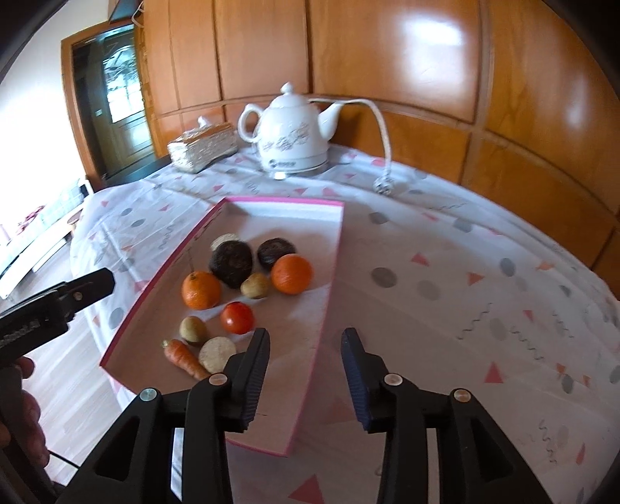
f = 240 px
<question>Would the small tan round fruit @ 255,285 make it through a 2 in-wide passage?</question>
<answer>Yes</answer>
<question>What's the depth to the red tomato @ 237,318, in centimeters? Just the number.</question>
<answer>19.7</answer>
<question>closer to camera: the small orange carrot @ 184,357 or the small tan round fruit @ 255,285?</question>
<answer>small orange carrot</answer>
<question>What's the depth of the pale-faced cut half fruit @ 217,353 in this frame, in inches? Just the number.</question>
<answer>6.7</answer>
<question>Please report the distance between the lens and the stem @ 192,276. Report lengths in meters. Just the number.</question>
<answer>0.215</answer>
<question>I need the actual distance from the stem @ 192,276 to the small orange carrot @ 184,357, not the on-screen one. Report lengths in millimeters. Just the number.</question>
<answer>80</answer>
